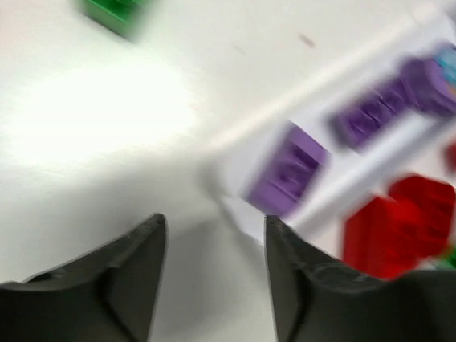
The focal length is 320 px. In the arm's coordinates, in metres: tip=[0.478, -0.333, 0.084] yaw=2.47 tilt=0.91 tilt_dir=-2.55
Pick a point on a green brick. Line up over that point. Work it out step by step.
Green brick: at (116, 10)
Where the gripper would land: (182, 207)
Offset right in the image ~ -0.042 m
Offset up in the image ~ 0.114 m
Image right, in the arm's axes = (cos(yaw), sin(yaw)) = (cos(2.47), sin(2.47)) = (-0.783, 0.622)
Image up, in the arm's axes = (-sin(yaw), cos(yaw)) = (-0.622, -0.783)
Move = offset right * image right + offset up * image up = -0.042 * (-0.783, 0.622) + 0.114 * (-0.622, -0.783) = (-0.038, -0.115) m
Goal = tip + move = (0.478, -0.333) + (-0.038, -0.115) = (0.440, -0.448) m
Length of the move = sqrt((-0.038)**2 + (-0.115)**2) = 0.121 m
Lined up to begin with (within 0.02 m)? 0.121 >= 0.02, so no
